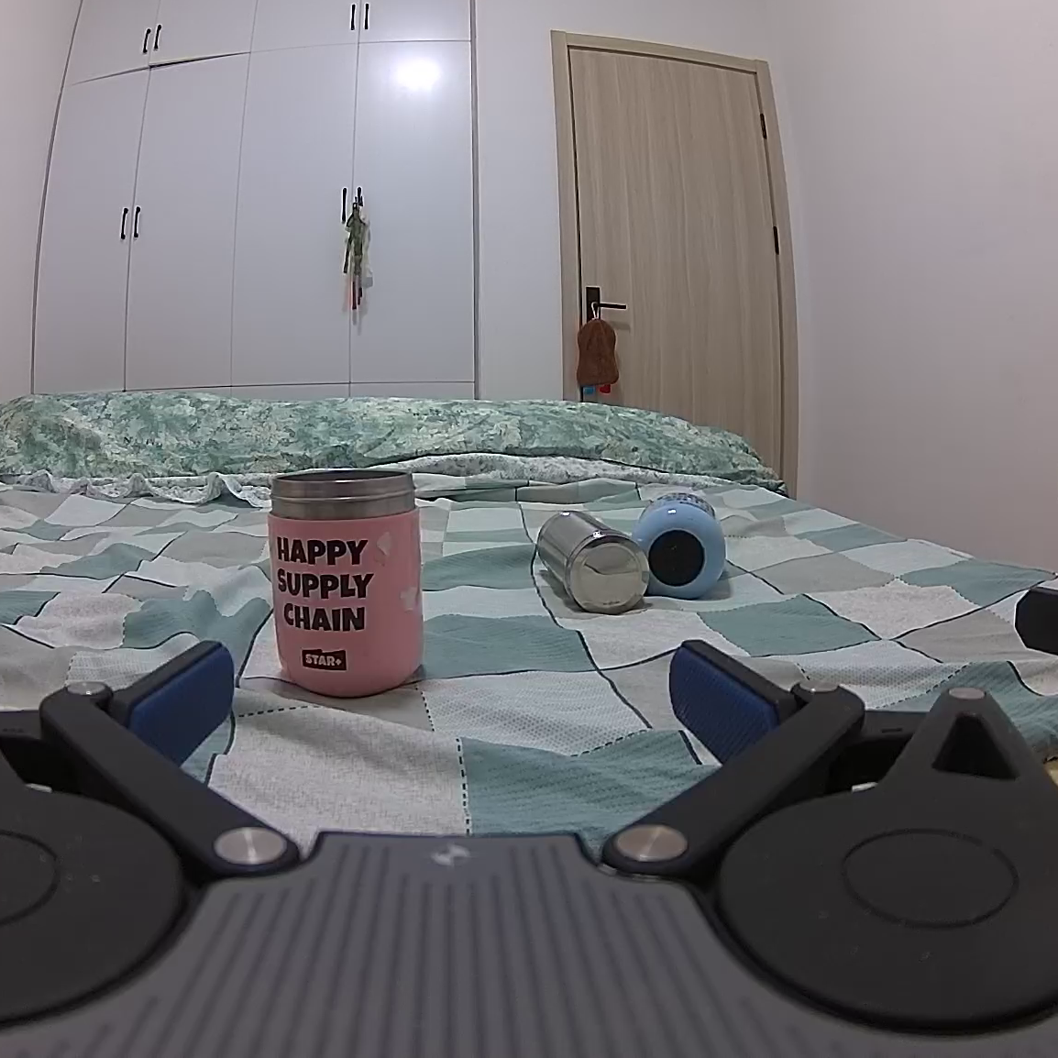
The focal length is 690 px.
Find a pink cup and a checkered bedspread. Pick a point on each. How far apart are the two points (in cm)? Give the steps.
Pink cup: at (342, 530), depth ~ 32.9 cm
Checkered bedspread: at (535, 716), depth ~ 29.8 cm
Difference across the image ~ 12.4 cm
Depth difference = 32.9 - 29.8 = 3.1 cm
Total distance = sqrt(difference across the image**2 + depth difference**2) = sqrt(12.4**2 + 3.1**2) = 12.8 cm
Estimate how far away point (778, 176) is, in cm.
232.1
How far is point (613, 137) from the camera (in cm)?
229.8
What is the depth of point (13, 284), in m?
2.138
